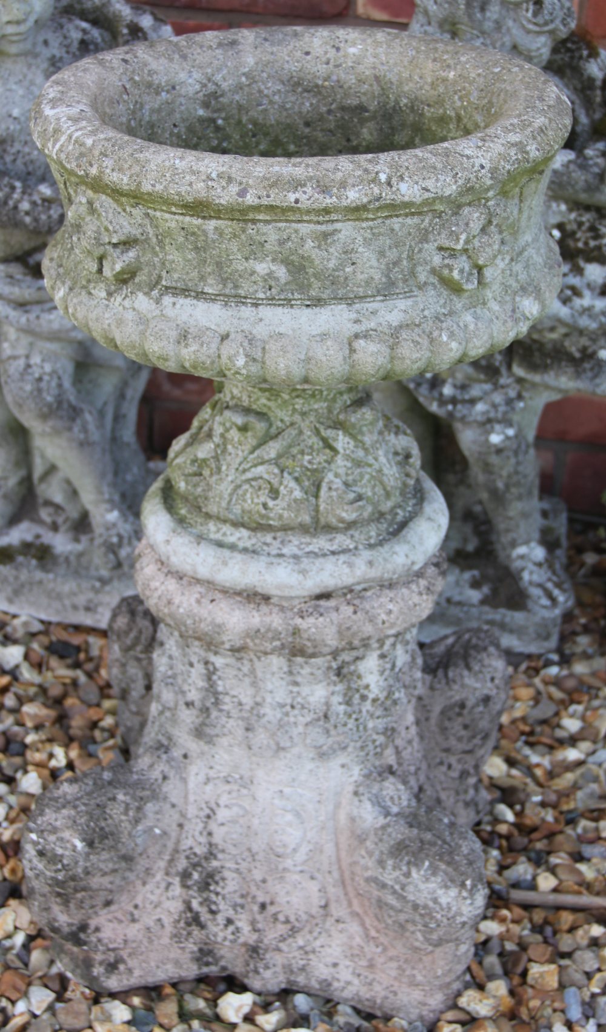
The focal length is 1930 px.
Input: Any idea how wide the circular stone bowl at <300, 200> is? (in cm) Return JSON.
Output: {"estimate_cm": 35}
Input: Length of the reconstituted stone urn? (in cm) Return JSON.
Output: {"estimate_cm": 79}
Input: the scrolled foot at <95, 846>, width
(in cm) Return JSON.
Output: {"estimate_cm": 12}
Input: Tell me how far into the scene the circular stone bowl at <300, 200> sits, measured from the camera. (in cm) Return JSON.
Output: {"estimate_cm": 133}
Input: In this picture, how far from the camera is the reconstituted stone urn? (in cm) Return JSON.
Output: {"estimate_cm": 155}
